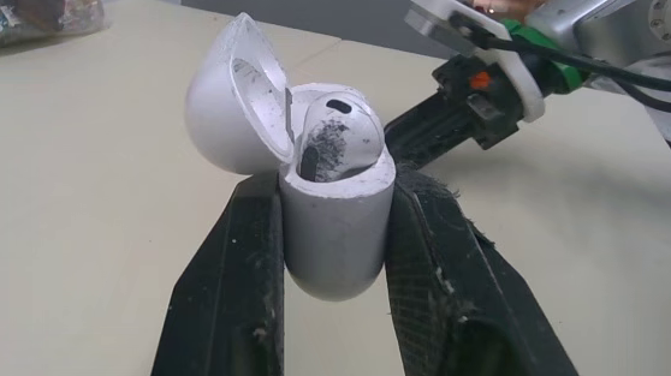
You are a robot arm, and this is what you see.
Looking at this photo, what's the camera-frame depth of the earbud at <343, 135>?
8.0 cm
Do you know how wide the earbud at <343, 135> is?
1.4 cm
